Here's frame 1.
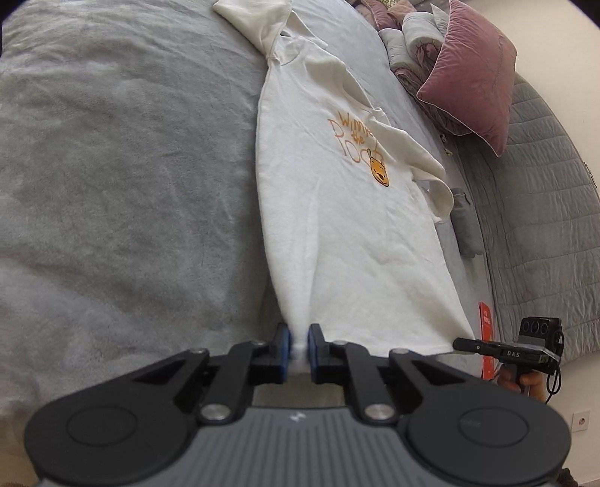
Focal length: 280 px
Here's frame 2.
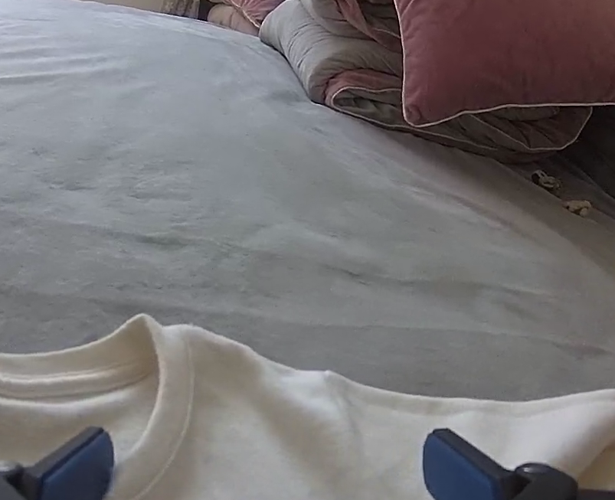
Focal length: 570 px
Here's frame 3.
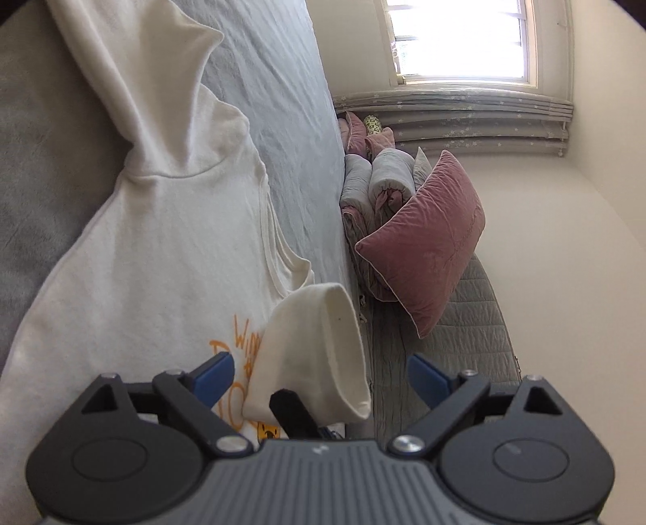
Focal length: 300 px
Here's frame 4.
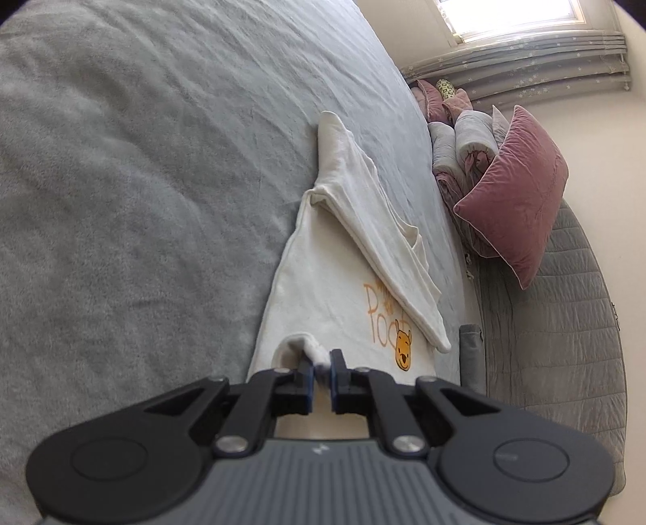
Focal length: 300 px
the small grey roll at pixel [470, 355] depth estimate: 66.7 cm
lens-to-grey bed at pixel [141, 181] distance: 11.5 cm
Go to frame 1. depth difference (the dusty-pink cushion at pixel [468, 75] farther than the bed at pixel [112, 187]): 54.5 cm
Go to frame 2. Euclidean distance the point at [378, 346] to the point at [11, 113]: 30.6 cm
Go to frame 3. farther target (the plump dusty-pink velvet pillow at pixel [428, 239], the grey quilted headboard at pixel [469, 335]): The grey quilted headboard
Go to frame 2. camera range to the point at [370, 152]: 59.3 cm
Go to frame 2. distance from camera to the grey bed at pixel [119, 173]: 34.0 cm
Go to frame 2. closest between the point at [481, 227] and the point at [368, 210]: The point at [368, 210]
